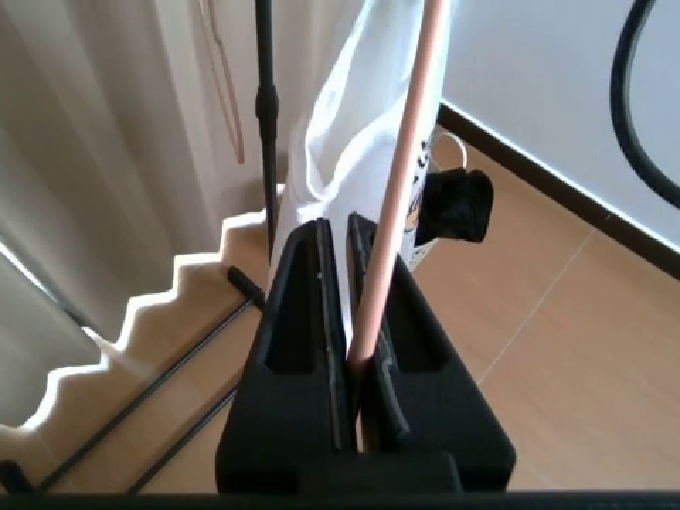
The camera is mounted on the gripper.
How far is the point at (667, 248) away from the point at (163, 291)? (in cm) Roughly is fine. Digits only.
156
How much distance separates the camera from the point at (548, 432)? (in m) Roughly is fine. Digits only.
1.27
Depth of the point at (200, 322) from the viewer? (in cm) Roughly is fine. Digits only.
133
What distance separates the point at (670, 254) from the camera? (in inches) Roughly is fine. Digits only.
60
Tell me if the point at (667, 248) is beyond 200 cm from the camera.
no
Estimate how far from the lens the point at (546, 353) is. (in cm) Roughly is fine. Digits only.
139
